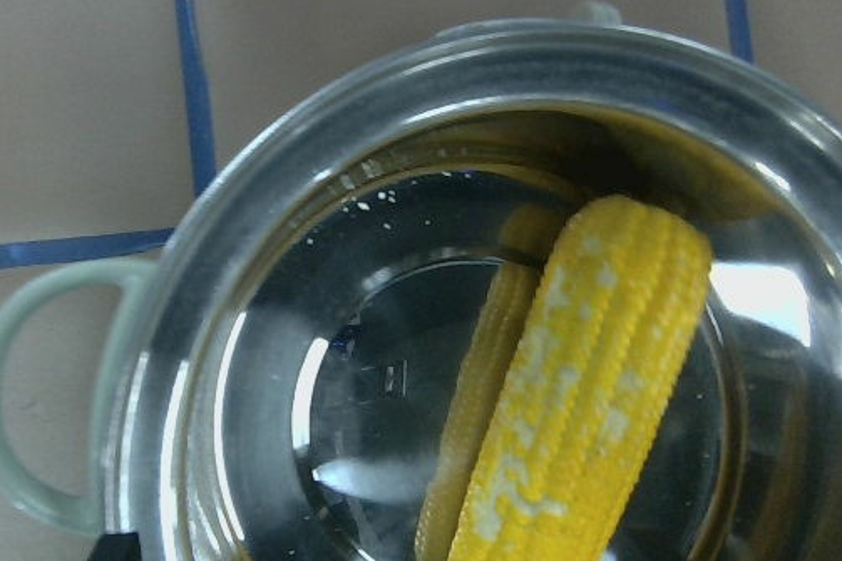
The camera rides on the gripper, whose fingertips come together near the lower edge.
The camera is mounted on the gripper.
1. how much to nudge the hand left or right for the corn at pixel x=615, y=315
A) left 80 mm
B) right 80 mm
B
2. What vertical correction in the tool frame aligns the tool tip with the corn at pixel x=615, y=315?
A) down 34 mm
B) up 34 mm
B
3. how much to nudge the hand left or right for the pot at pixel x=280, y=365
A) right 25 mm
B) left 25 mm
B
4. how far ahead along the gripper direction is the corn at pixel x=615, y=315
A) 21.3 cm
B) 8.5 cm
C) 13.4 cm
B
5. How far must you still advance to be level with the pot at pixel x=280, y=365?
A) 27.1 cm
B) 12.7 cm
B
